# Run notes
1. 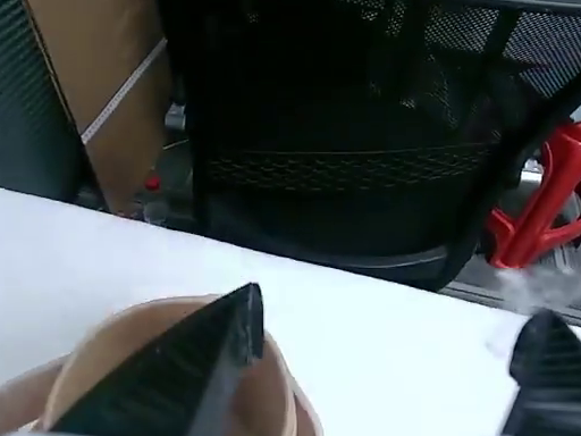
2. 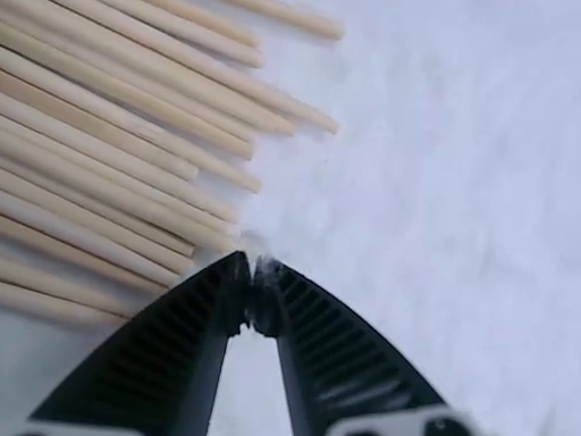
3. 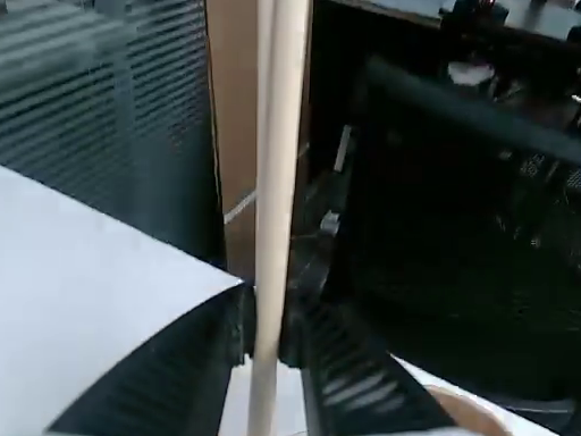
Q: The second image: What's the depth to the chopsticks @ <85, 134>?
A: It's roughly 15.3 centimetres from the lens.
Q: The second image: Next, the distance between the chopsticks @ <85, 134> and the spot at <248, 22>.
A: 6.6 centimetres or so.
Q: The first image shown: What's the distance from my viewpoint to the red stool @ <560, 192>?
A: Estimated at 115.7 centimetres.
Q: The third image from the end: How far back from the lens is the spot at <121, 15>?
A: It's about 117.7 centimetres away.
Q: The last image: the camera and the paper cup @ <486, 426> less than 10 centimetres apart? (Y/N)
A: N
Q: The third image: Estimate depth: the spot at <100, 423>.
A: It's about 8.3 centimetres away.
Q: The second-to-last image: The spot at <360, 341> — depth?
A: Roughly 10.2 centimetres.
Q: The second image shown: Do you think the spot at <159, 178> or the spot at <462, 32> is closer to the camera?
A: The spot at <159, 178> is closest.
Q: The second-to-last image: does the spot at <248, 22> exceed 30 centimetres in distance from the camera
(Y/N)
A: N
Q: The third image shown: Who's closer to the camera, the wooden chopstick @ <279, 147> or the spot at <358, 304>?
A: The wooden chopstick @ <279, 147> sits closer.
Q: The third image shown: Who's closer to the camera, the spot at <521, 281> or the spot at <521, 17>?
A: It's the spot at <521, 281>.
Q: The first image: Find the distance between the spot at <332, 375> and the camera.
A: Roughly 35.4 centimetres from the viewpoint.
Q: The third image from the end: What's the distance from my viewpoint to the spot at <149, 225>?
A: Depth: 41.7 centimetres.
